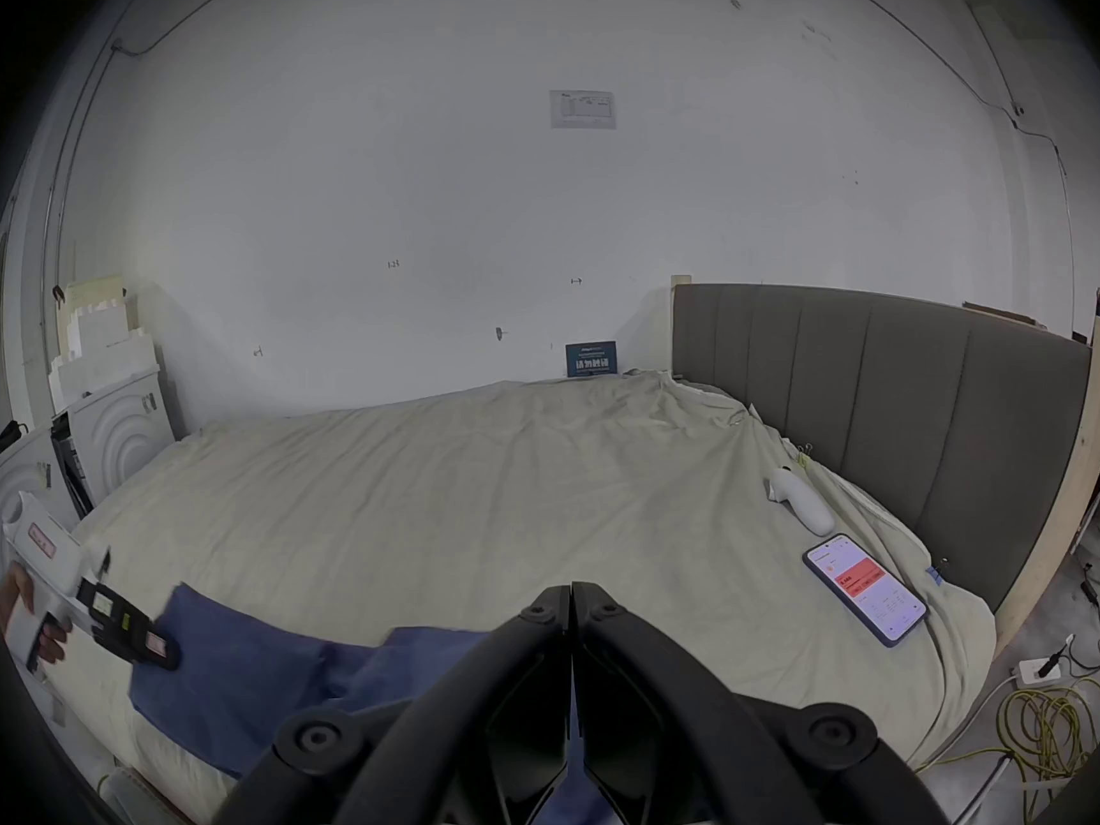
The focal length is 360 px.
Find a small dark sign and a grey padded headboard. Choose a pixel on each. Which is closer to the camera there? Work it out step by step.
Small dark sign: at (587, 359), depth ≈ 124.7 cm
Grey padded headboard: at (868, 366), depth ≈ 39.1 cm
Depths: 39.1 < 124.7
Closer to the camera: grey padded headboard
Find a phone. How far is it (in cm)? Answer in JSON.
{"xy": [830, 560], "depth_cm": 34.7}
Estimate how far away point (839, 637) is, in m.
0.260
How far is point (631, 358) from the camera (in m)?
1.269
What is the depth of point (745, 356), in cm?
72.0
